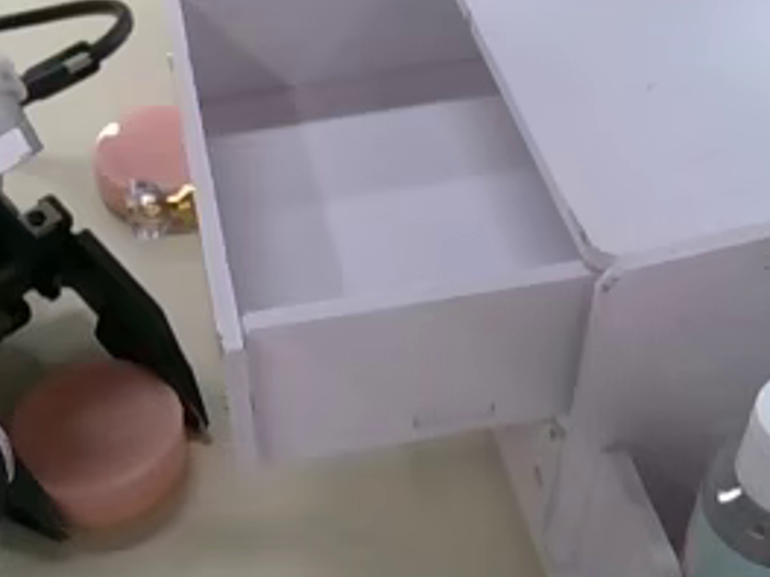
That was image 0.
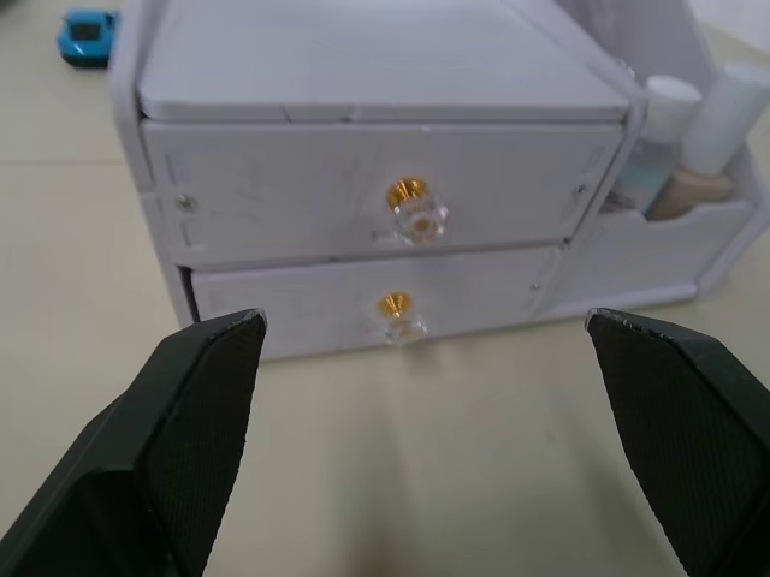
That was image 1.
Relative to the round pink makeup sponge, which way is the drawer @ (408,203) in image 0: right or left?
Right
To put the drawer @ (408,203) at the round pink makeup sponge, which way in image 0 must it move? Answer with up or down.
Down
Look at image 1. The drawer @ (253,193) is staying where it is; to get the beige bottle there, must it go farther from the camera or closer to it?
Closer
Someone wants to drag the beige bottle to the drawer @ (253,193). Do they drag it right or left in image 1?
Left
